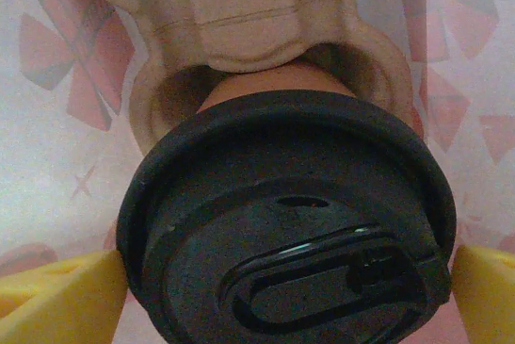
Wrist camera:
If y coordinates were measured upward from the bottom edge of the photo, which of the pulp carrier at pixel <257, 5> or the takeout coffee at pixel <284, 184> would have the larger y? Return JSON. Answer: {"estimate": "the pulp carrier"}
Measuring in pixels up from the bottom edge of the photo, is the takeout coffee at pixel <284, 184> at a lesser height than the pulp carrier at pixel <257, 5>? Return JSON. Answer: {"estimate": "yes"}
